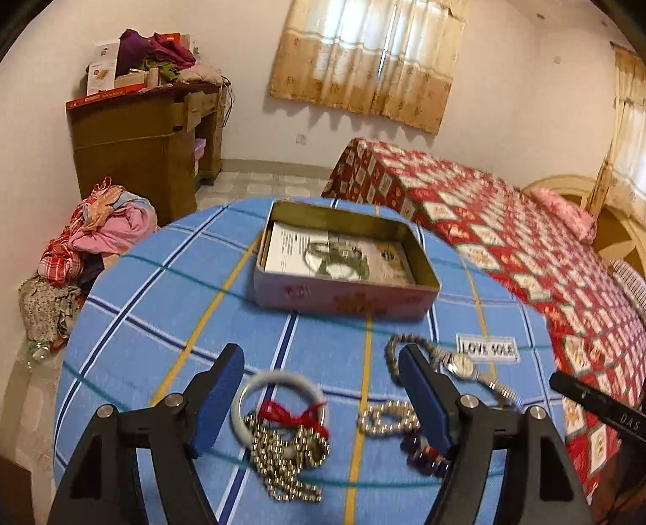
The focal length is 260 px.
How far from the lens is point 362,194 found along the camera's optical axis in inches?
44.36

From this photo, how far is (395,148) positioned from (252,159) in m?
1.358

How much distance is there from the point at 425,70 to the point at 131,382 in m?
2.529

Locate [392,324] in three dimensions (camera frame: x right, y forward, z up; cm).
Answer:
(7.7, 27.6, -6.8)

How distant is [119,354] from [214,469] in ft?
0.422

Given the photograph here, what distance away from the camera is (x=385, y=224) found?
383mm

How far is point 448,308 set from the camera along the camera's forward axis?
12.15 inches

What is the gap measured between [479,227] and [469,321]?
402 millimetres

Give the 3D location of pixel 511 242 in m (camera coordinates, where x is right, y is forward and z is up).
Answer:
(0.515, 0.572, 0.064)

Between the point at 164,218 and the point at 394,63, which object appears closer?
the point at 164,218

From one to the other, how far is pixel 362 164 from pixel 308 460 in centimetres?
118.1

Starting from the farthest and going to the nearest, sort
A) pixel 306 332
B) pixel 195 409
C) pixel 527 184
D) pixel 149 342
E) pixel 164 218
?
pixel 527 184 > pixel 164 218 > pixel 306 332 > pixel 149 342 > pixel 195 409

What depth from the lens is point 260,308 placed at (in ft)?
0.845

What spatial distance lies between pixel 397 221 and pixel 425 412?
13.11 inches

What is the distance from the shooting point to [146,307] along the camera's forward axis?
0.213 meters

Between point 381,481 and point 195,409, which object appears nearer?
point 195,409

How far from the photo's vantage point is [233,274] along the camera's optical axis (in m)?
0.284

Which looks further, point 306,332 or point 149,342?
point 306,332

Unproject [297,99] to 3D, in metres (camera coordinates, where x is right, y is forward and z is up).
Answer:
(-0.198, 1.776, 1.311)

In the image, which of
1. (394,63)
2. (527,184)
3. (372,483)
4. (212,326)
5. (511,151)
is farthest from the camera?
(511,151)

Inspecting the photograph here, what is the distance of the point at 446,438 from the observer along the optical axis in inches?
2.27

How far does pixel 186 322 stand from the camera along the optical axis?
0.218m

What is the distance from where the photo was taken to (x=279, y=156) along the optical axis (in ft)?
7.012
